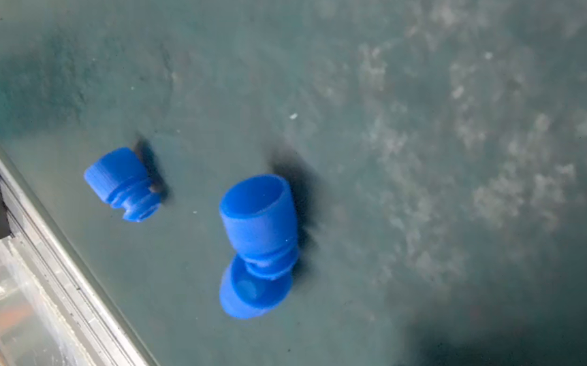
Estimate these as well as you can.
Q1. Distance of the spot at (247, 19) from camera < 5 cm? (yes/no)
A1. No

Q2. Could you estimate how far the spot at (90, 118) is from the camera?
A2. 18.7 cm

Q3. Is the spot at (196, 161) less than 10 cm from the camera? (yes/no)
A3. No

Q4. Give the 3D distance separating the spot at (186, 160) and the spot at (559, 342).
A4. 11.0 cm

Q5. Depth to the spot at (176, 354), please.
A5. 21.7 cm

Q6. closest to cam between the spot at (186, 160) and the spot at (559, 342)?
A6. The spot at (559, 342)

